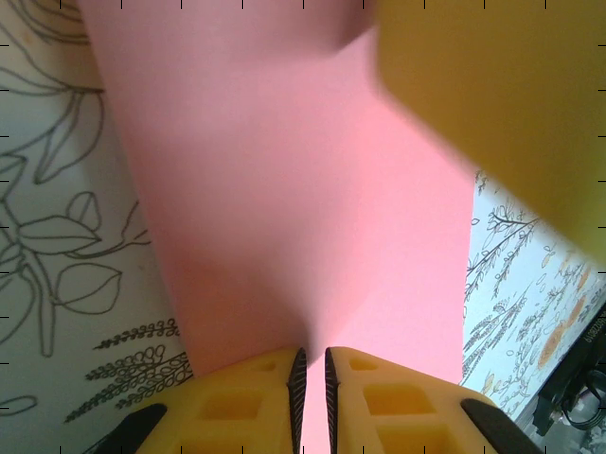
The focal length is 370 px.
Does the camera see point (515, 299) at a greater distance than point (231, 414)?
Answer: Yes
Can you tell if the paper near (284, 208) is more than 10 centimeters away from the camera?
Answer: No
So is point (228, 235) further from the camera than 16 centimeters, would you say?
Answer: No
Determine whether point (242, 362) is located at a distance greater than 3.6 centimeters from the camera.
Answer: Yes
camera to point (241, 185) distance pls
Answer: 6.6 centimeters
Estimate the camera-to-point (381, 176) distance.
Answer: 8.9 centimeters
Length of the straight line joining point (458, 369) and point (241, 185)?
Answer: 14.8 centimeters
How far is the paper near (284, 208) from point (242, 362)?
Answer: 3.5 centimeters
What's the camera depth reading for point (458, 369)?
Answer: 16.7 centimeters
